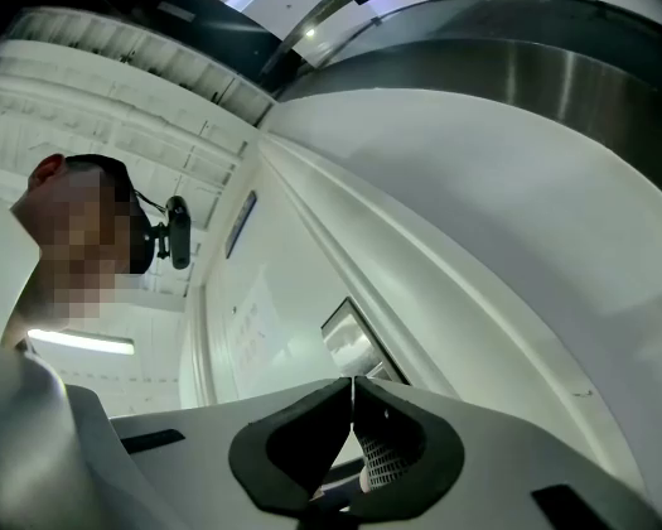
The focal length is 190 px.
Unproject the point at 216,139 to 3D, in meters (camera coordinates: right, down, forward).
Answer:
(-0.728, -0.803, 1.016)

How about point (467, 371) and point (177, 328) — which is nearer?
point (467, 371)

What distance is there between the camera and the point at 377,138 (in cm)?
27.6

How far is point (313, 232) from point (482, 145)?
0.256 metres

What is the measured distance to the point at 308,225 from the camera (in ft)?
1.051

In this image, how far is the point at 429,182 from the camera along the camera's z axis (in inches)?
7.70

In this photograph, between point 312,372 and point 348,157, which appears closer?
point 312,372

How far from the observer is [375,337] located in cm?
20.8

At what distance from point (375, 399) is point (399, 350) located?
10.4 centimetres

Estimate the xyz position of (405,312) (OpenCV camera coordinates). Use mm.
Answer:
(68, 43, 162)

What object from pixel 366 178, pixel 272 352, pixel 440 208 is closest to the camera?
pixel 440 208

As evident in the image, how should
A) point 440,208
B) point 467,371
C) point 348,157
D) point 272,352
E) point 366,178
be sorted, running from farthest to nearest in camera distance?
point 272,352
point 348,157
point 366,178
point 440,208
point 467,371

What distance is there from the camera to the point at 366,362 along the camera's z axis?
20.5 cm

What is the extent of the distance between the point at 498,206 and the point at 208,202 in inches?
59.95

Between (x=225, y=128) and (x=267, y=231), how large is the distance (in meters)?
1.015

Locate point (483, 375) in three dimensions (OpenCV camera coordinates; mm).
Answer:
(111, 78, 99)

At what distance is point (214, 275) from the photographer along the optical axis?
841 mm

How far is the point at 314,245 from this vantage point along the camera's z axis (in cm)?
34.5

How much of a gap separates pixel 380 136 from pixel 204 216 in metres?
1.394

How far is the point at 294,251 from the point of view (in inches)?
15.35

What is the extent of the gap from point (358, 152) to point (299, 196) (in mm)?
137

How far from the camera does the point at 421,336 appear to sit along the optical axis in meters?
0.146

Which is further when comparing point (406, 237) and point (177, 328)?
point (177, 328)
